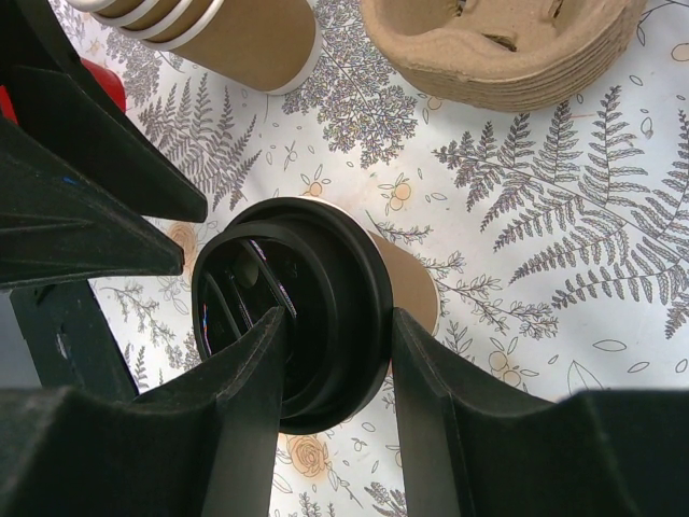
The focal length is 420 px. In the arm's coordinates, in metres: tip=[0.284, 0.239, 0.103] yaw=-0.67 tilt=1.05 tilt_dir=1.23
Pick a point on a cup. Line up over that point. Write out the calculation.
Cup: pixel (262, 43)
Where the gripper would land: (340, 317)
Offset right in the image ≈ -0.078 m
Offset up in the image ≈ 0.151 m
Image right, in the arm's axes = (cos(yaw), sin(yaw)) = (cos(-0.67), sin(-0.67)) = (0.784, -0.621)
Image up, in the arm's axes = (-sin(yaw), cos(yaw)) = (0.621, 0.784)
Move = offset right × image right + offset up × image up = -0.078 × (0.784, -0.621) + 0.151 × (0.621, 0.784) = (0.033, 0.167) m
Target = tip + move = (0.284, 0.239) + (0.033, 0.167) = (0.317, 0.406) m
Length of the move = √(0.033² + 0.167²) = 0.170 m
Lined up before moving (within 0.02 m)? 0.170 ≥ 0.02, so no
